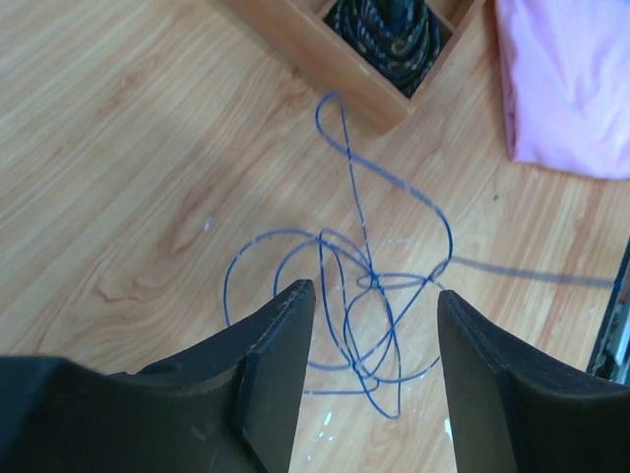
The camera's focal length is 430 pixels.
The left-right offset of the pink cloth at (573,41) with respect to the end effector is 196 mm to the right.
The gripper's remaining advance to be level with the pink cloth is 357 mm.
